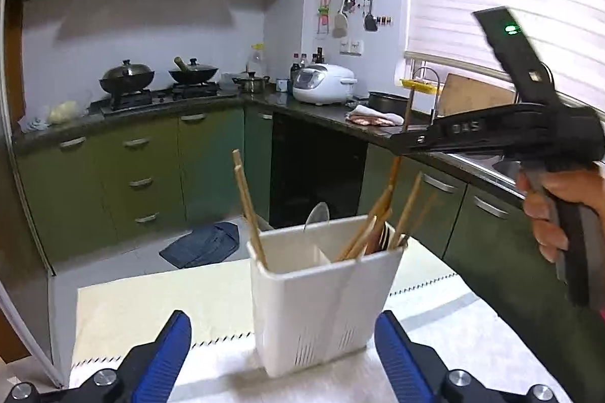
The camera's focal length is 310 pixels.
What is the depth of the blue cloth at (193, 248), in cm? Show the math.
Physical size ≈ 47.6 cm
Edges: (162, 257), (239, 237)
Size in pixels = sqrt((239 - 162)^2 + (257 - 237)^2) = 80 px
Depth = focal length * physical size / size in pixels = 310 * 47.6 / 80 = 184.4 cm
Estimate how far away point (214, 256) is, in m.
1.710
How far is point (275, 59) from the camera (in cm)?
198.6
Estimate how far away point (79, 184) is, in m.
1.311
